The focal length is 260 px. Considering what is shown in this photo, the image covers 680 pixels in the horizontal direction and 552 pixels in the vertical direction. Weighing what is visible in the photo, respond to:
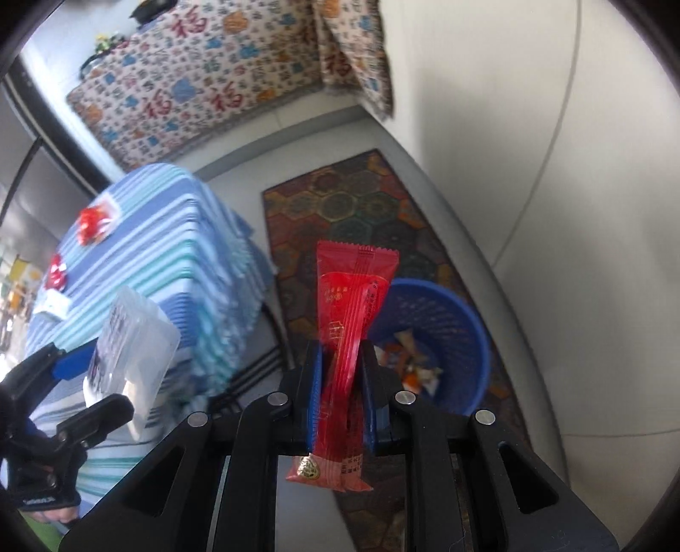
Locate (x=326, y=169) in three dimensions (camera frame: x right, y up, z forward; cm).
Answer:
(-4.2, 41.7, 91.0)

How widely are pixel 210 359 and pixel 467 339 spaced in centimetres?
36.6

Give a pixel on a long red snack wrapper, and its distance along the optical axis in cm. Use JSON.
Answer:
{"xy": [347, 326], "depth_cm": 10.8}

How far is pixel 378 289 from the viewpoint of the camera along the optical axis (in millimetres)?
123

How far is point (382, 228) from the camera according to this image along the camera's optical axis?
2.440ft

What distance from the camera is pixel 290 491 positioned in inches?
18.71

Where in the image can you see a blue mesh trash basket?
[460,322]

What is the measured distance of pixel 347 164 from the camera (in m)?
0.90

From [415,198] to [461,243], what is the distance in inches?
8.35

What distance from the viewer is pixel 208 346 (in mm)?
264

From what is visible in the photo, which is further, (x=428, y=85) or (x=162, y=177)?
(x=428, y=85)

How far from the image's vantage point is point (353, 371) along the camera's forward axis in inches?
3.93

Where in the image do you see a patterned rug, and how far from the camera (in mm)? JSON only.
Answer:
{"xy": [361, 212], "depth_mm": 785}

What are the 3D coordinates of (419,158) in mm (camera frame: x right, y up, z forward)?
(232, 351, 661)

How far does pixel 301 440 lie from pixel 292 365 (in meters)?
0.59

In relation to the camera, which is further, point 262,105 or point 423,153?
point 262,105

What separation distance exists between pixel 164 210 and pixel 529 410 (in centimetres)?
80.0

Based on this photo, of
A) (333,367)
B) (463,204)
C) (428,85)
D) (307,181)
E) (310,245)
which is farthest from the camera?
(307,181)

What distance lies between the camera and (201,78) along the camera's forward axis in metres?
0.61

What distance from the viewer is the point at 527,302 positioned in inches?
15.95
